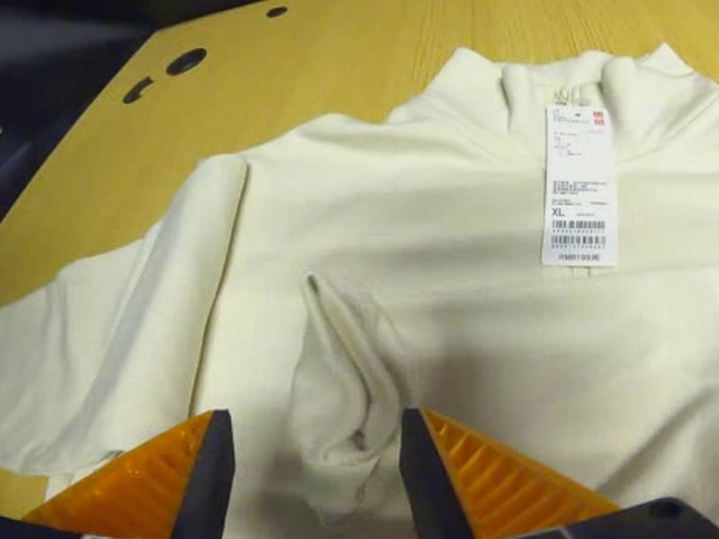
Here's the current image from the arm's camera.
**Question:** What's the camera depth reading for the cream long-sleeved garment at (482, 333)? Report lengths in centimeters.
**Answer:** Around 22.4 cm.

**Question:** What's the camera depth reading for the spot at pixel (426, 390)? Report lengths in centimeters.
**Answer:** Around 21.8 cm.

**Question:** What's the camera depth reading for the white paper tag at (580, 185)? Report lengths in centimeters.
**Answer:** Around 24.7 cm.

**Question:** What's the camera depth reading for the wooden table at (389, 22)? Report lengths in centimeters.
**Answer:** Around 42.6 cm.

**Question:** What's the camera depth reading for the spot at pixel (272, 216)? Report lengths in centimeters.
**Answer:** Around 31.3 cm.

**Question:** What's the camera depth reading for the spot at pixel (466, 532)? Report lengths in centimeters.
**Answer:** Around 8.8 cm.

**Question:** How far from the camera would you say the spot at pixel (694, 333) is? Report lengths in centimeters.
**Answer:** Around 18.5 cm.

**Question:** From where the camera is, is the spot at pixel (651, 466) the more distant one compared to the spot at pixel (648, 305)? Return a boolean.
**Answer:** False

